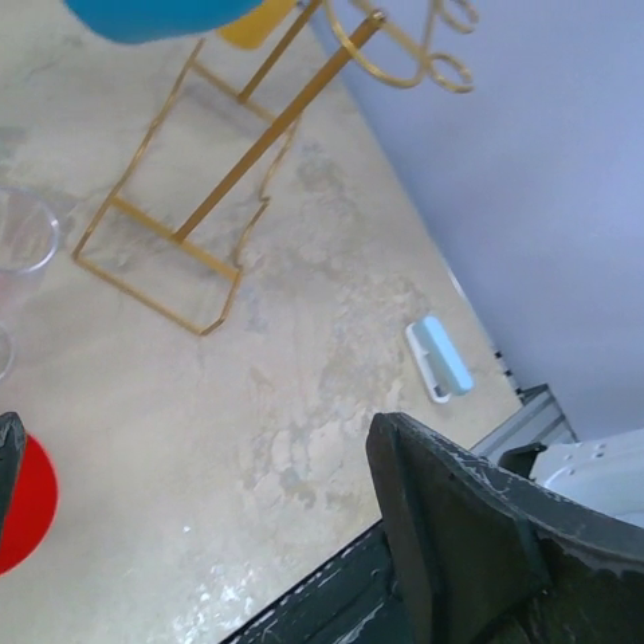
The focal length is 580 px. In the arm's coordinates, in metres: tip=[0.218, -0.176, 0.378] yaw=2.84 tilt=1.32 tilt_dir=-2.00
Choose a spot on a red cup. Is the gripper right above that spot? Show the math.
Red cup: pixel (34, 502)
Going straight down, the gripper lands at: (52, 520)
Error right in the picture ≈ -0.010 m
Error up in the picture ≈ 0.011 m
Picture right, in the arm's axes = (cos(yaw), sin(yaw)) = (cos(2.84), sin(2.84)) = (-0.955, 0.297)
Picture up, in the arm's axes = (-sin(yaw), cos(yaw)) = (-0.297, -0.955)
Move = error right × picture right + error up × picture up = -0.010 × (-0.955, 0.297) + 0.011 × (-0.297, -0.955) = (0.006, -0.013) m
Goal = tip + move = (0.218, -0.176) + (0.006, -0.013) = (0.224, -0.189) m
Length of the move = √(0.006² + (-0.013)²) = 0.014 m
Lined up (within 0.02 m)? 0.014 < 0.02, so yes
